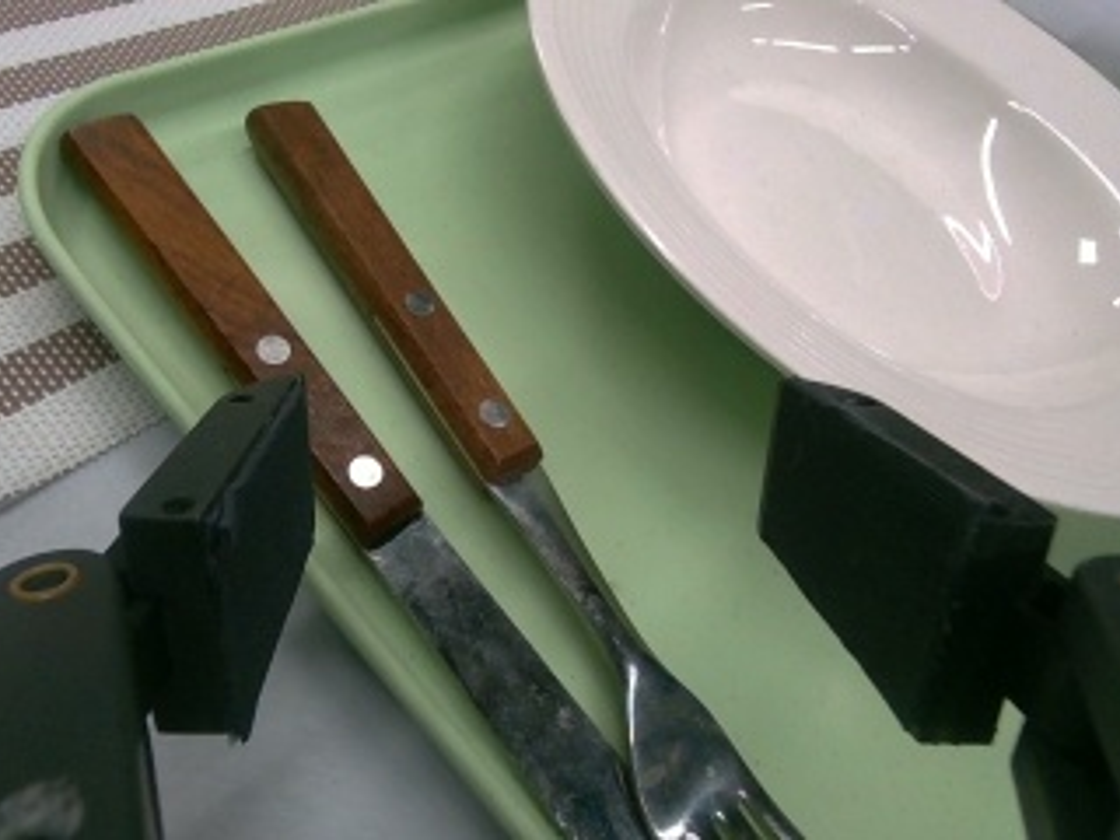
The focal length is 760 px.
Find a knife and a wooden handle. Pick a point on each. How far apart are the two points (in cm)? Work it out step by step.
Knife: pixel (568, 761), depth ≈ 12.1 cm
Wooden handle: pixel (299, 152), depth ≈ 16.2 cm
Difference in the image plane ≈ 12.3 cm
Depth difference = 16.2 − 12.1 = 4.1 cm
Straight-line distance = √(difference in the image plane² + depth difference²) = √(12.3² + 4.1²) = 13.0 cm
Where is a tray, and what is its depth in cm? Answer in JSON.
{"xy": [635, 379], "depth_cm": 17.0}
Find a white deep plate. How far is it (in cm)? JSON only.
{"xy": [887, 176], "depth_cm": 24.2}
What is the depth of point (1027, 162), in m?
0.234
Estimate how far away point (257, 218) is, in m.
0.163
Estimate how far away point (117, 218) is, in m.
0.145
